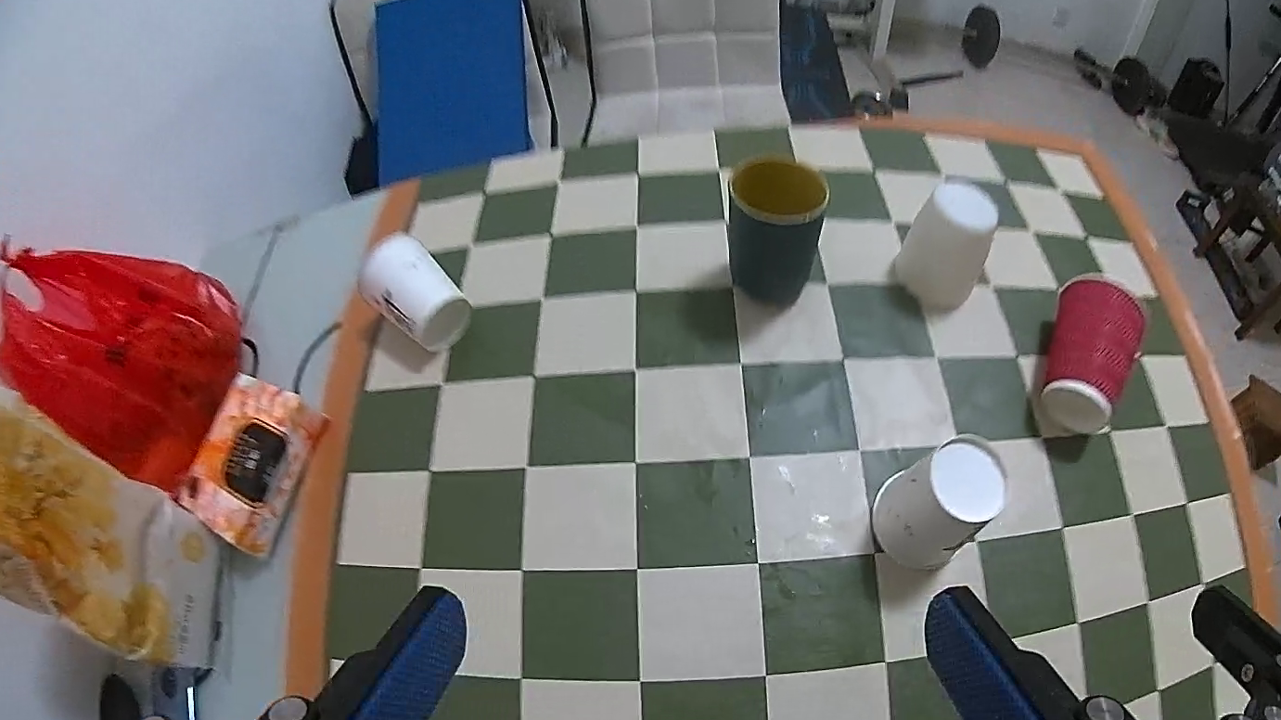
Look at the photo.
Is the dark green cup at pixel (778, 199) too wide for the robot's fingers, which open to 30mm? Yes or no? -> yes
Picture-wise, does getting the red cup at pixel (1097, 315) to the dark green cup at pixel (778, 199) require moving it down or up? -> up
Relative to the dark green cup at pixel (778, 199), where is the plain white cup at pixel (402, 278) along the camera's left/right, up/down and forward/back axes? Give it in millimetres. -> 307mm to the left / 52mm down / 8mm forward
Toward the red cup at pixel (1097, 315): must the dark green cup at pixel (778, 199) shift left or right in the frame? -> right
